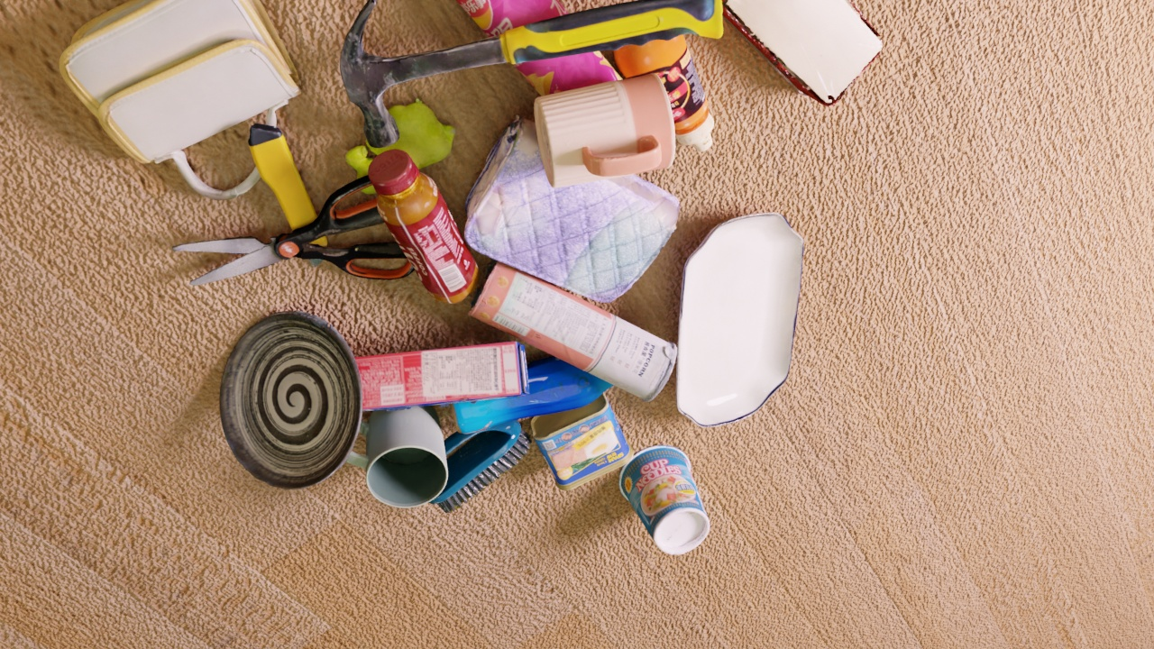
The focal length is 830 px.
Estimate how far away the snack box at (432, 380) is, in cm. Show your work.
Edges: (360, 384), (526, 367)
True size ≈ 17.3 cm
Size in the image = sqrt((526 - 360)^2 + (384 - 367)^2) = 167 px
Depth = focal length * true size / size in the image = 830 * 17.3 / 167 = 86.0 cm
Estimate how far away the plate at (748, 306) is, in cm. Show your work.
Edges: (747, 215), (729, 422)
True size ≈ 23.7 cm
Size in the image = sqrt((747 - 729)^2 + (422 - 215)^2) = 208 px
Depth = focal length * true size / size in the image = 830 * 23.7 / 208 = 94.6 cm
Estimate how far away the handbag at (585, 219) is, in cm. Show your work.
Edges: (480, 172), (653, 261)
True size ≈ 19.4 cm
Size in the image = sqrt((653 - 480)^2 + (261 - 172)^2) = 195 px
Depth = focal length * true size / size in the image = 830 * 19.4 / 195 = 82.6 cm
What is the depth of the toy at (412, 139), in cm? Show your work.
Edges: (427, 105), (357, 177)
True size ≈ 9.5 cm
Size in the image = sqrt((427 - 357)^2 + (177 - 105)^2) = 100 px
Depth = focal length * true size / size in the image = 830 * 9.5 / 100 = 78.8 cm
